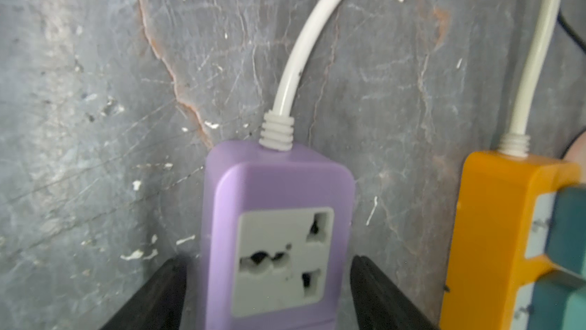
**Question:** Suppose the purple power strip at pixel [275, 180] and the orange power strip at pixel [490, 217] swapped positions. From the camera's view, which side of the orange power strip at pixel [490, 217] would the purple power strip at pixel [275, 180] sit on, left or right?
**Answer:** right

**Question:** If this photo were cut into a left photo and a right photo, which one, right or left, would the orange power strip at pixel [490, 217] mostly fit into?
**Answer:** right

